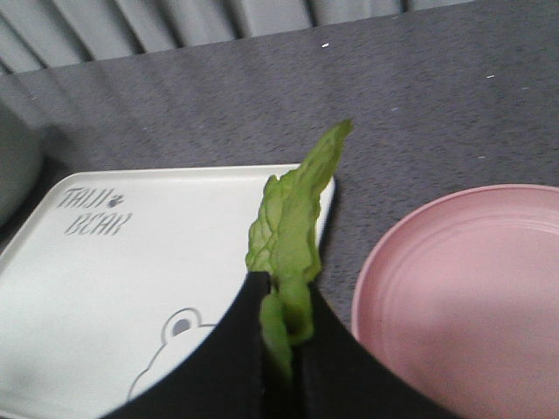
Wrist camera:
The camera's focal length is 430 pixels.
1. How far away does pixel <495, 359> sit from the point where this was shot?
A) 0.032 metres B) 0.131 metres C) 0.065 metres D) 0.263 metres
D)
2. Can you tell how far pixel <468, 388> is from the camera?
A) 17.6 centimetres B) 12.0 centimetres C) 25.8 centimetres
C)
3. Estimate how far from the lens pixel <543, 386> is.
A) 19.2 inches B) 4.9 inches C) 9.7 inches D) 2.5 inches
C)
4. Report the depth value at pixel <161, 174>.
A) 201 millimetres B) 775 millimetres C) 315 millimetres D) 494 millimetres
D)
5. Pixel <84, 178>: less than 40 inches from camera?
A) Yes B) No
A)
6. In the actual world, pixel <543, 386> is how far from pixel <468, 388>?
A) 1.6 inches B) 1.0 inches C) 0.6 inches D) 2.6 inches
A)
